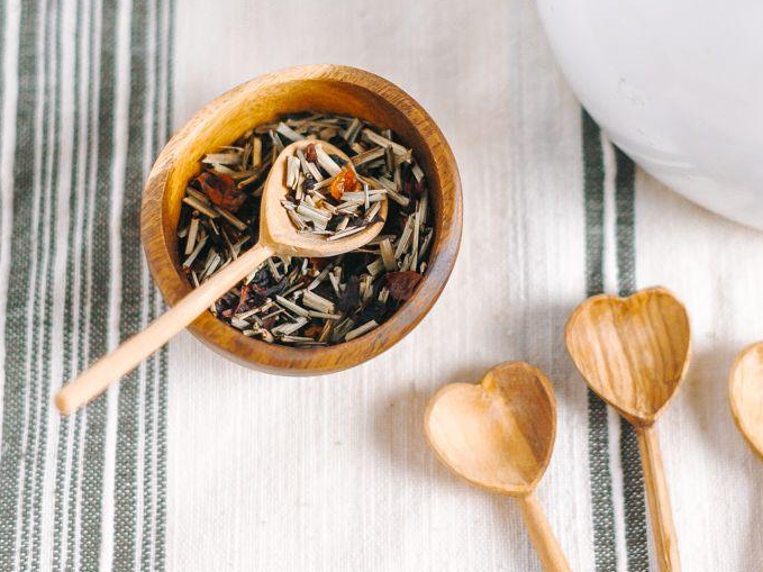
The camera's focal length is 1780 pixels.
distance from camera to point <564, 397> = 0.46 m
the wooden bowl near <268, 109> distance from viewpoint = 0.46 m
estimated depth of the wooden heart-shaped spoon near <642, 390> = 0.46 m
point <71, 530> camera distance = 0.46 m
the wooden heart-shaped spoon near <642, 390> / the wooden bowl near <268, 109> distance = 0.12 m
